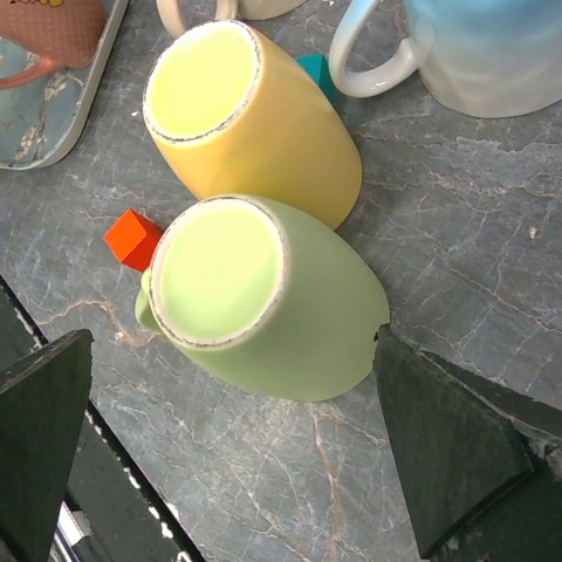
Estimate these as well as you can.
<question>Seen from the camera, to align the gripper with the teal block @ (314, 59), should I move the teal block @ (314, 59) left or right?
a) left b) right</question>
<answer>a</answer>
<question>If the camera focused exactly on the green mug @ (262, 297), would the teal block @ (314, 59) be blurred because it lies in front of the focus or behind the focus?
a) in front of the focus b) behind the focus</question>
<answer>b</answer>
